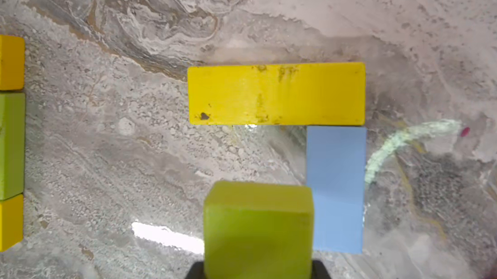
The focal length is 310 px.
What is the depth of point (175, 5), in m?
0.172
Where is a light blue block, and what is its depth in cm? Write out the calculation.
Position in the image: (336, 144)
Edge pixels: (334, 251), (336, 126)
Size in the image = sqrt((336 - 334)**2 + (251 - 126)**2) = 125 px
True size ~ 5.9 cm
Distance = focal length * true size / size in the image = 310 * 5.9 / 125 = 14.6 cm
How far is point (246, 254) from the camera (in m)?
0.084
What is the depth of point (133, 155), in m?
0.184
